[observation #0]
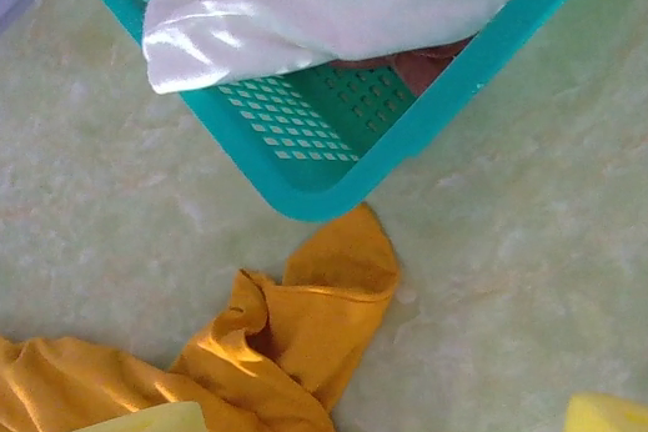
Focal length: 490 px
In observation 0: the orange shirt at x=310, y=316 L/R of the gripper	left
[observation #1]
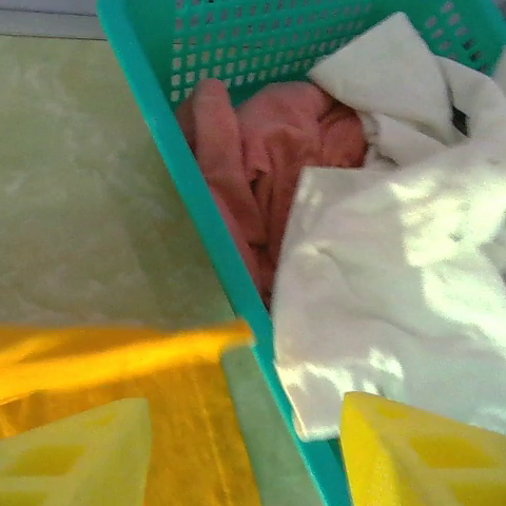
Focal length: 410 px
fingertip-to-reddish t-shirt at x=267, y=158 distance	17 centimetres
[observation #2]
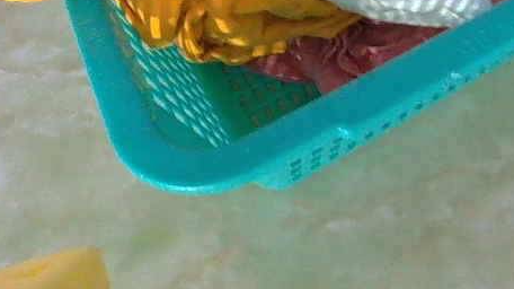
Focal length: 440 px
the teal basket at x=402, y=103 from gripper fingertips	6 centimetres
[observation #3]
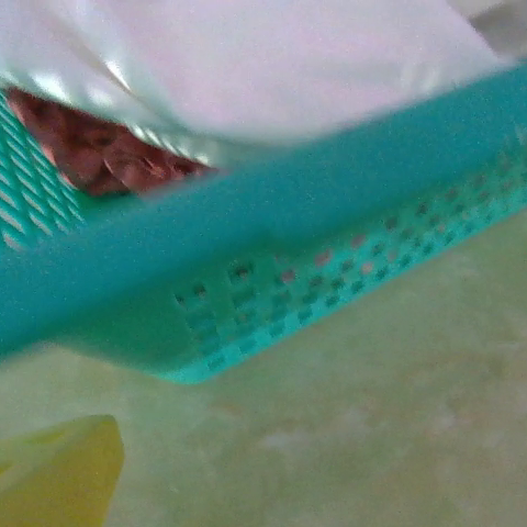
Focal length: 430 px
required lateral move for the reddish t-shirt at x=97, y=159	left
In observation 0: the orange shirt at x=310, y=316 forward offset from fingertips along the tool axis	19 centimetres
